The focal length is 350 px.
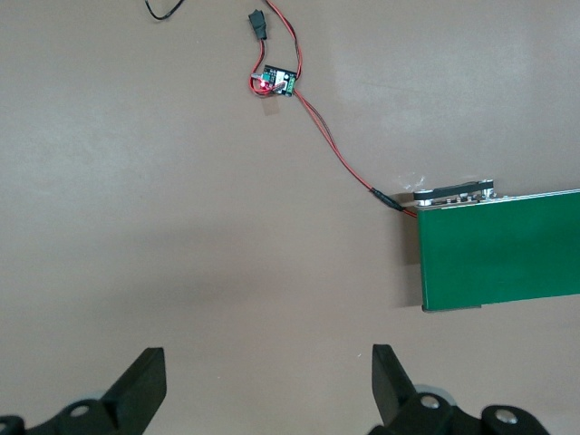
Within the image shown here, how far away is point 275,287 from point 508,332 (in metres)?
0.398

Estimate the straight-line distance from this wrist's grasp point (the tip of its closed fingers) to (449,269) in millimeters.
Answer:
406

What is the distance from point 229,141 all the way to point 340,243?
23.6 centimetres

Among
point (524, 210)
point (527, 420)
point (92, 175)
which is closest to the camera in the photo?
point (527, 420)

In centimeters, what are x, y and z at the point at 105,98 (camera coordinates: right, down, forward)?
(-28.9, -19.0, 53.8)

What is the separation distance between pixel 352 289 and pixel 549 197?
309 millimetres

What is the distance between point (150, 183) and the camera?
1.835 ft

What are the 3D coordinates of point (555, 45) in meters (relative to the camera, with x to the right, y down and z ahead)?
(0.381, -0.254, 0.505)

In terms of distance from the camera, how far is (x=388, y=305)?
0.582 m

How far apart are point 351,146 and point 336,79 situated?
101 mm

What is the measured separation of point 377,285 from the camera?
0.576 meters

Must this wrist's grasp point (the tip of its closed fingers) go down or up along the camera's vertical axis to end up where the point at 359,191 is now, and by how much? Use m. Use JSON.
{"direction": "up", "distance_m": 0.109}

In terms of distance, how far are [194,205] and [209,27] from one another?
0.268 metres

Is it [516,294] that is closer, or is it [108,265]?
[516,294]

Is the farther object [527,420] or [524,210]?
[524,210]

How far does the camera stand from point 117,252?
58.1cm

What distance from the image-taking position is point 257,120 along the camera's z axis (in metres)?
0.537

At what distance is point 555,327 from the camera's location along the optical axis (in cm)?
57.8

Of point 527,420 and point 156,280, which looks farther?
point 156,280

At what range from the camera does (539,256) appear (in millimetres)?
485

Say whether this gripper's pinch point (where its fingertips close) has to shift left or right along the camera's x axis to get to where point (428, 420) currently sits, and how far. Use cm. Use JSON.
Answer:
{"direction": "right", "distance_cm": 4.8}

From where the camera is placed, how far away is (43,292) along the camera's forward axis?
597mm

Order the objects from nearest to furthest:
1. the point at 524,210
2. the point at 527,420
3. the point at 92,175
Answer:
the point at 527,420 → the point at 524,210 → the point at 92,175

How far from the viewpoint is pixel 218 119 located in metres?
0.539

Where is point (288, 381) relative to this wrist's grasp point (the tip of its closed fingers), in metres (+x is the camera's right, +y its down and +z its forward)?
(0.003, 0.217, 0.447)

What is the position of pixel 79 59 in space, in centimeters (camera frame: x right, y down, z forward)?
(-32.4, -24.6, 52.9)

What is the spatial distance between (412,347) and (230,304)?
317 mm
